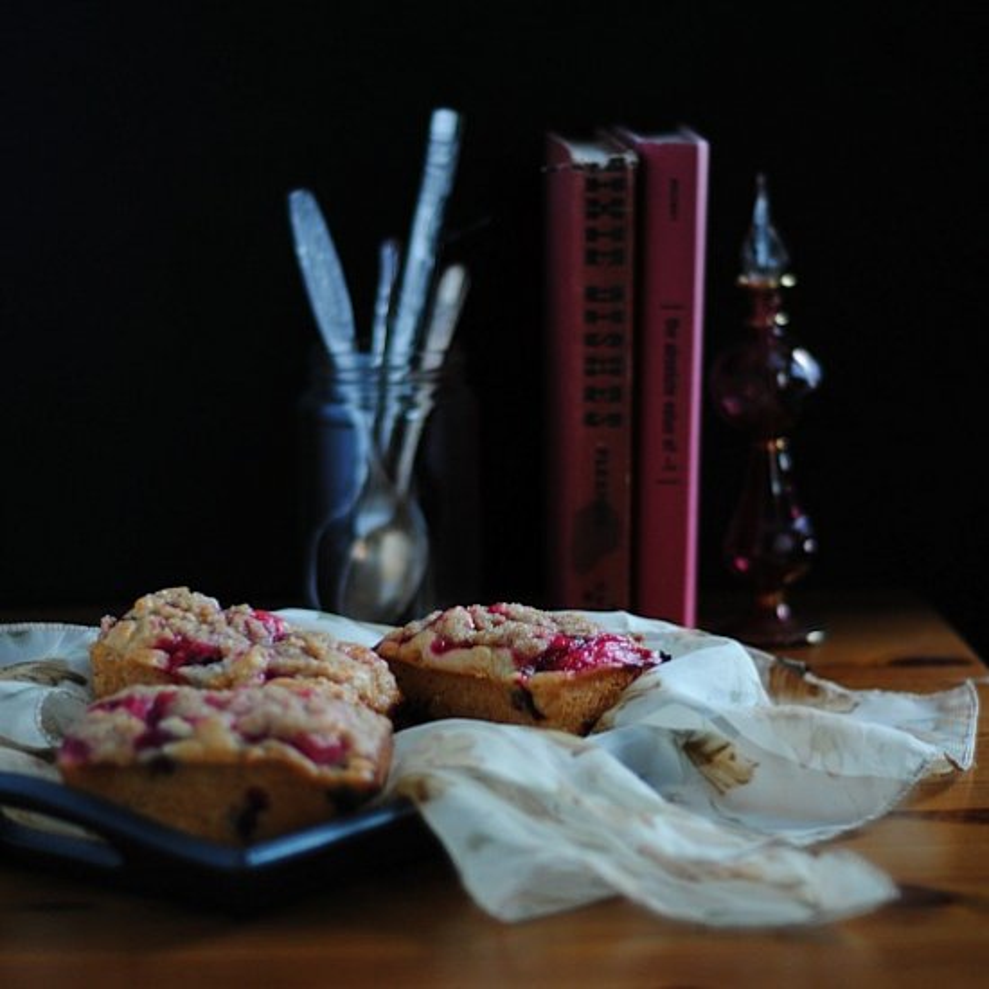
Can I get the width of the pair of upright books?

6.5 cm

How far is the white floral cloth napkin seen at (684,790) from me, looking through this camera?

94.3 cm

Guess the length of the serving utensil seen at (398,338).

22.1 cm

